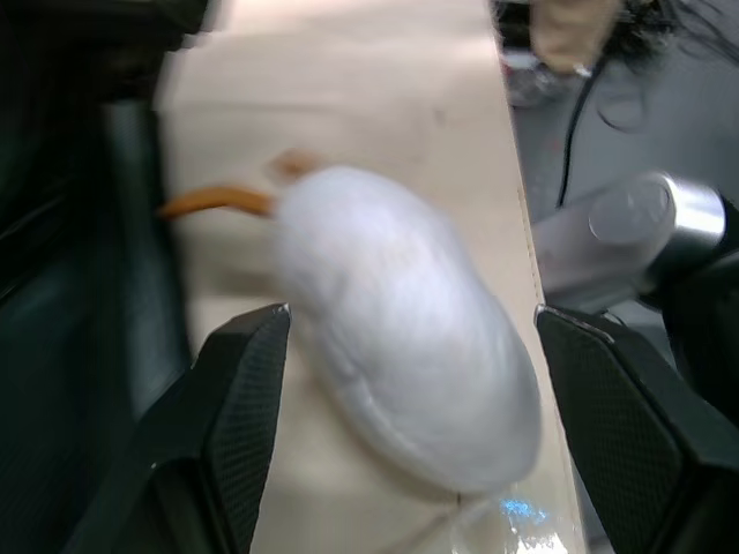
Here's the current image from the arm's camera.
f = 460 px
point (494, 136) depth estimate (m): 0.191
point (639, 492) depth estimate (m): 0.064
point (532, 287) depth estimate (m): 0.131
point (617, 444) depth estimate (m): 0.069
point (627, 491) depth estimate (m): 0.067
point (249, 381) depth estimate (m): 0.072
